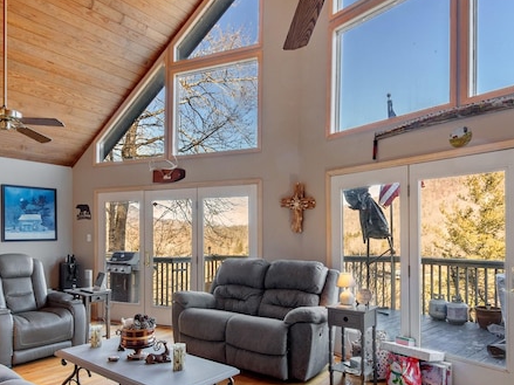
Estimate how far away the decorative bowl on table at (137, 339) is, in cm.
275.4
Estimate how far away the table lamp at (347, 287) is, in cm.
364.1
